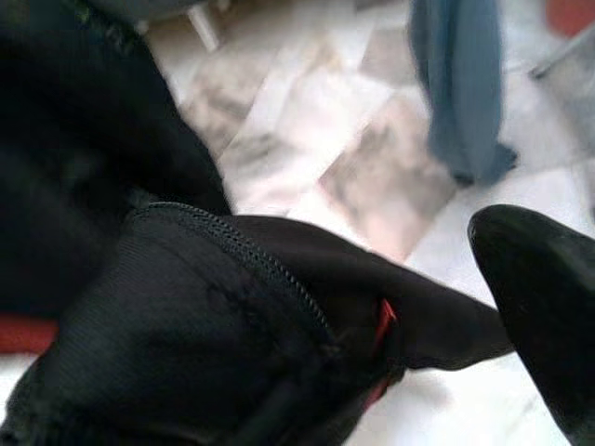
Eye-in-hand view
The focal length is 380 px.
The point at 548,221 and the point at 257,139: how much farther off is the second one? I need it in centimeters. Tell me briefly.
Roughly 95.4 centimeters.
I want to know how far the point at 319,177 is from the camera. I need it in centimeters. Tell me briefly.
92.1 centimeters or so.
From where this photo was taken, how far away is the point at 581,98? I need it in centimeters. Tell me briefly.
It's roughly 82.5 centimeters from the lens.
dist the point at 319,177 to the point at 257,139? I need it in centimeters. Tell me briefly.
22.8 centimeters or so.
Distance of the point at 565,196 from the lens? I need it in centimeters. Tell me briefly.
Depth: 74.3 centimeters.
